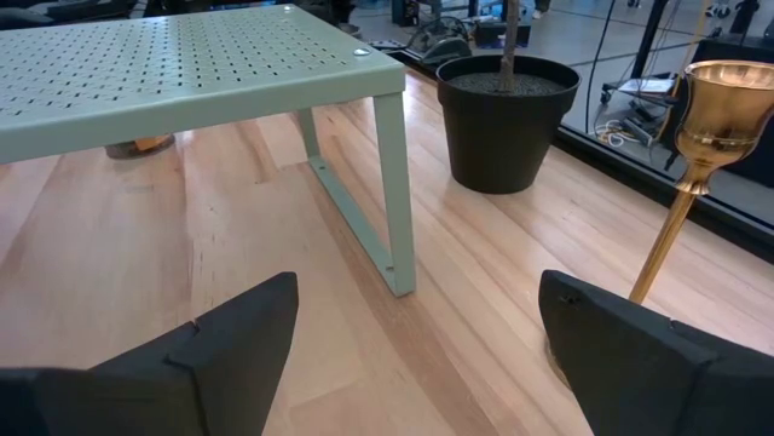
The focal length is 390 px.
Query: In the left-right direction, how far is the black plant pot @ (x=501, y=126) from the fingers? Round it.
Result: Right: 8 centimetres.
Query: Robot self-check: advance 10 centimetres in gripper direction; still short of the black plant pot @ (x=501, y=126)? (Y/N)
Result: Y.
